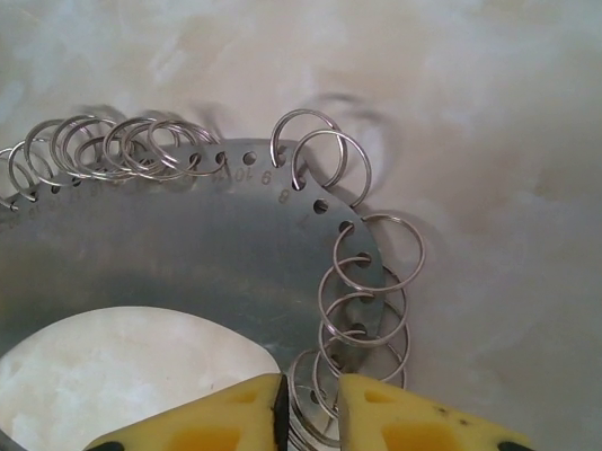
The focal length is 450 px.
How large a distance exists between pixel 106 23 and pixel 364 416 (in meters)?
0.17

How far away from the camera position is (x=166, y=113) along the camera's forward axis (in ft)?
0.49

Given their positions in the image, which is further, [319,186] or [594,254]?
[319,186]

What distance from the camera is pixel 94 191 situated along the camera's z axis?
153mm

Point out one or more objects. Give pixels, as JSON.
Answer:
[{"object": "flat grey metal keyring", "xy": [175, 256]}]

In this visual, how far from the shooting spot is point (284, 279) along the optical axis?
123mm

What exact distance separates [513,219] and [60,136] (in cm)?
15.7

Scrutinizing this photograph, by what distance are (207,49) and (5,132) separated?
9.5 centimetres

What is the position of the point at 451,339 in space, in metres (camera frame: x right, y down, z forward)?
(0.036, 0.027, 0.105)

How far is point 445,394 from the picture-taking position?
103 millimetres

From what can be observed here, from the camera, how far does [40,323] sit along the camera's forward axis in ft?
0.50

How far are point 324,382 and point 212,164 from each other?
73 millimetres

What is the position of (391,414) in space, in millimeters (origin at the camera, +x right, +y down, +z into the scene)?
(15, 31, 72)

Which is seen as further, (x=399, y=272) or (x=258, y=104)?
(x=258, y=104)

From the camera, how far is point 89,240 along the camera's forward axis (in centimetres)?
15.0

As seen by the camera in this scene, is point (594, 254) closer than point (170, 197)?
Yes

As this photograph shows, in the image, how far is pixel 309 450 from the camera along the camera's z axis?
11.1 centimetres

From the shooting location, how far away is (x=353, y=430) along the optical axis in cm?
6.8
